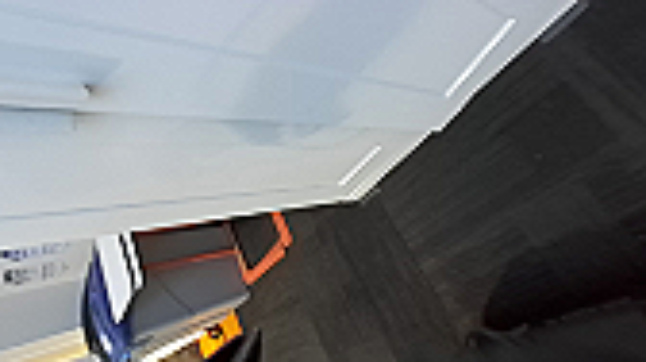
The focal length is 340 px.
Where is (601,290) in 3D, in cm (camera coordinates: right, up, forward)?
(62.7, -23.2, 72.4)

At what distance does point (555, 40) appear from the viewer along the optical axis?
2.494 feet

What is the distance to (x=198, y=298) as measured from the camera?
1.619 meters

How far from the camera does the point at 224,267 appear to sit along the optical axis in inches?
69.85

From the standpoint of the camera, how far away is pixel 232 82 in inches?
18.78

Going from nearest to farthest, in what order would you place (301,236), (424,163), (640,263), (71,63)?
(71,63), (640,263), (424,163), (301,236)

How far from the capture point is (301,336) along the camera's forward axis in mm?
1537

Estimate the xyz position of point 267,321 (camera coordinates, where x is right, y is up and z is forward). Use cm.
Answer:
(-24.3, -71.7, 175.0)

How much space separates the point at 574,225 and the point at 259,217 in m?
1.259

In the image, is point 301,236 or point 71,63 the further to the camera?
point 301,236

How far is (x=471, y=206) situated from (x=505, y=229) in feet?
0.340

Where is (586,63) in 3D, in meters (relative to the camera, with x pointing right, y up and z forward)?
(0.590, 0.261, 0.721)

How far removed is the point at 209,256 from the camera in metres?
1.756

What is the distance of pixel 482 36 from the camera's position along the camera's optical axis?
66.4 cm

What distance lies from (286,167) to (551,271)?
26.70 inches

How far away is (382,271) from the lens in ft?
3.837

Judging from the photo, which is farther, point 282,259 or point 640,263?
point 282,259

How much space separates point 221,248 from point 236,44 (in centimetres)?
154.3

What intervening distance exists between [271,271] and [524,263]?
3.824ft

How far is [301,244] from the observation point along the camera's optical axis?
4.893ft

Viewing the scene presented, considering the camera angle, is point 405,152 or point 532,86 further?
point 405,152

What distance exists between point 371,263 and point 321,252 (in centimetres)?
26.3

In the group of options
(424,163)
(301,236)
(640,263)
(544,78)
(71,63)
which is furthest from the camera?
(301,236)
